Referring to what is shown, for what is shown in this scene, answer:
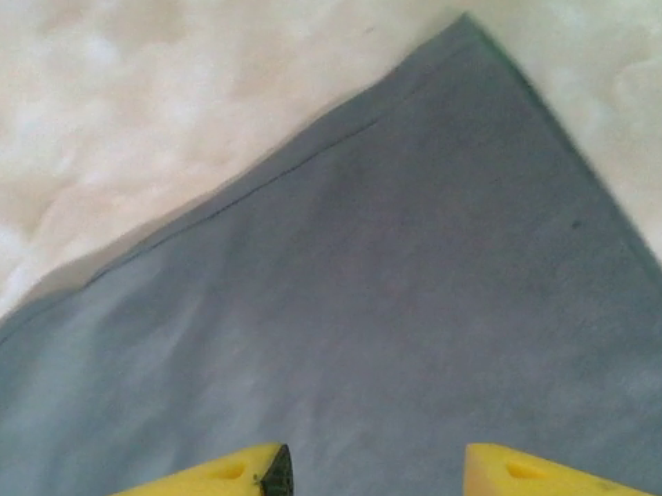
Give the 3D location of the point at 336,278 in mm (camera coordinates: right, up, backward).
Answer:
(2, -10, -180)

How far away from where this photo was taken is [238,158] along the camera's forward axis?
0.19 metres

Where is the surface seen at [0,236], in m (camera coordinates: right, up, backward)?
(-0.133, 0.004, -0.229)

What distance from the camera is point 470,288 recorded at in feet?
0.54

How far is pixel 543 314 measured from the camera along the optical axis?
0.517ft

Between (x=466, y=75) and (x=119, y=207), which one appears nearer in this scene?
(x=466, y=75)

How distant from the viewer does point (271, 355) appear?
18.8 centimetres

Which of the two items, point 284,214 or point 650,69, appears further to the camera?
point 284,214

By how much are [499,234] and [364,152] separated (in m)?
0.05

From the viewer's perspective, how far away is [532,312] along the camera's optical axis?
159 millimetres

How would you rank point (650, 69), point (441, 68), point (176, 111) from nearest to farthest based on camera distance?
point (650, 69)
point (441, 68)
point (176, 111)

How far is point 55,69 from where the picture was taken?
0.724ft

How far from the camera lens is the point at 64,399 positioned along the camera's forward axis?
21.8cm

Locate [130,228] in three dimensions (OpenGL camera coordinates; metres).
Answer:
(-0.074, 0.007, -0.208)

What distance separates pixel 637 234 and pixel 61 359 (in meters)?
0.21

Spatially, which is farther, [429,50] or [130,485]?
[130,485]

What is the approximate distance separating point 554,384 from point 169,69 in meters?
0.17

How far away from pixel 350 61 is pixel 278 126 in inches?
1.27

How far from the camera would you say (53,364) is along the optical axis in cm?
22.0

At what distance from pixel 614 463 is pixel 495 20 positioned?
0.450ft

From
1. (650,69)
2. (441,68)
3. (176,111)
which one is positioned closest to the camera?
(650,69)

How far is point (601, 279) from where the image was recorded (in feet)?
0.50
